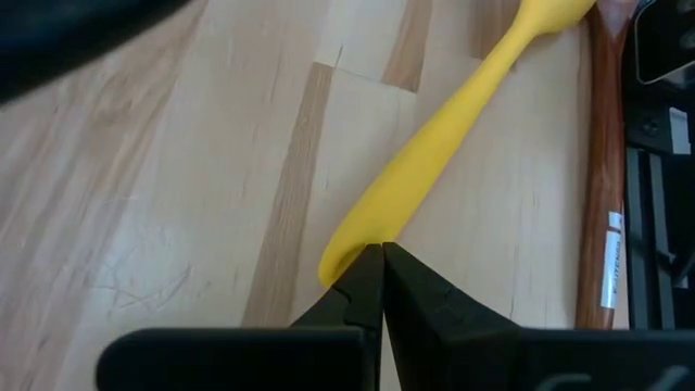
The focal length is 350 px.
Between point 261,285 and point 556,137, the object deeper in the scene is point 556,137.
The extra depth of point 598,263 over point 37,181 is 2.6 cm.
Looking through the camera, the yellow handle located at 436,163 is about 12.6 cm away.
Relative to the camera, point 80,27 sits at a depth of 12.1 cm.
